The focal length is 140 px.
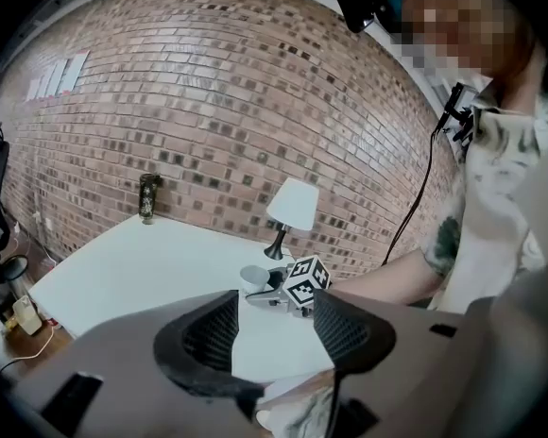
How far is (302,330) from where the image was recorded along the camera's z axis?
1.103 feet

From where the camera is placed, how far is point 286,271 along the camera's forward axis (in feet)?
1.172

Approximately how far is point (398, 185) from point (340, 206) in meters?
0.600

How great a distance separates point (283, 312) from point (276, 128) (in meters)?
0.764

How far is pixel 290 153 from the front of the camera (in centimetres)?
68.0

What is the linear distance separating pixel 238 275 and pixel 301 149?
653 millimetres

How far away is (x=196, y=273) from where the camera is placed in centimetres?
40.5

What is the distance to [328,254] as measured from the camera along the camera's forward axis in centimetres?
94.2

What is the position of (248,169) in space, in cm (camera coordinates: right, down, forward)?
(-12.5, -24.0, 66.4)

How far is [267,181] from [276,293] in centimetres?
54.0

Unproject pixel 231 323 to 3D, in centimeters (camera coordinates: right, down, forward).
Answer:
(-2.7, 6.6, 7.5)

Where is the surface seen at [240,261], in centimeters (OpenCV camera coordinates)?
(-13.8, 17.6, 56.2)

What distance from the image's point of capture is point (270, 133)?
0.631 meters

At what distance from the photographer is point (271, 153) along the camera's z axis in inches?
26.09

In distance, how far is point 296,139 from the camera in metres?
0.664

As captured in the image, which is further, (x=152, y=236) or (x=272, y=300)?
(x=152, y=236)

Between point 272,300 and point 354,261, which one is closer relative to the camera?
point 272,300

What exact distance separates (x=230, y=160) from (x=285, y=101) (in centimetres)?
40.2

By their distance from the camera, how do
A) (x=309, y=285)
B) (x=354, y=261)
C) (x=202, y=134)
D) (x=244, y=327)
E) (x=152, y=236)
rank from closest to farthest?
(x=309, y=285) < (x=244, y=327) < (x=152, y=236) < (x=202, y=134) < (x=354, y=261)

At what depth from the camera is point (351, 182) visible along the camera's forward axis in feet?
2.647

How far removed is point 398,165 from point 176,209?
1.493m

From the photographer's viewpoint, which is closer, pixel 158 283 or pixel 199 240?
pixel 158 283

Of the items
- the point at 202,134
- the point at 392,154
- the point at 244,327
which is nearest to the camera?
the point at 244,327
